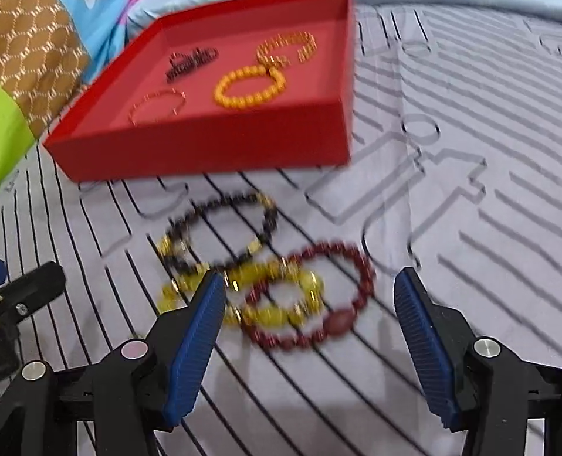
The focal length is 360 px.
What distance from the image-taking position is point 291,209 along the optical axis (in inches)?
8.25

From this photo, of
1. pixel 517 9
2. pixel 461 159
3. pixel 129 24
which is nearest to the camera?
pixel 461 159

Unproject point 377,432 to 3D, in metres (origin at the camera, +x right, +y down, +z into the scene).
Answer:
(0.038, 0.087, 0.131)

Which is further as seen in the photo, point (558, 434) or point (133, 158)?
point (133, 158)

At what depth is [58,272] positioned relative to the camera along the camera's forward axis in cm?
16.1

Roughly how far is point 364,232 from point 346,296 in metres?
0.04

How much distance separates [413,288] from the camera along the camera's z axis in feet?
0.34

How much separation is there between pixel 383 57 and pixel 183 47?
250 mm

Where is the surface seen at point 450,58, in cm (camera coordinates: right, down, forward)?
(14.5, -14.5, 26.5)

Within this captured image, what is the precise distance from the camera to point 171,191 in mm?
242

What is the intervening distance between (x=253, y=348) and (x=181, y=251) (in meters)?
0.07

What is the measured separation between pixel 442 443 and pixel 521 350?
5.4 cm

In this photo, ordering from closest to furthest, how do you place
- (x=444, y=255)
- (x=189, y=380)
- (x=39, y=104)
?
(x=189, y=380)
(x=444, y=255)
(x=39, y=104)

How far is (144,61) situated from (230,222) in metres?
0.27

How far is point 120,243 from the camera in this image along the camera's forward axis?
227 millimetres

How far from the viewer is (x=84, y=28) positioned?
0.41 metres

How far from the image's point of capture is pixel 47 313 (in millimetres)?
208

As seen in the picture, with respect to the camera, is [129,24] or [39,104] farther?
[129,24]

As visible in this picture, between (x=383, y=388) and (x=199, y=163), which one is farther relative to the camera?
(x=199, y=163)

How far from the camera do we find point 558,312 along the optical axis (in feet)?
0.43

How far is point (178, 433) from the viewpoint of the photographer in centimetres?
15.0

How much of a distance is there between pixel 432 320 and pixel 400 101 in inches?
7.85

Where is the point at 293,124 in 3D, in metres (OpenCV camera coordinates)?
(0.007, -0.056, 0.194)
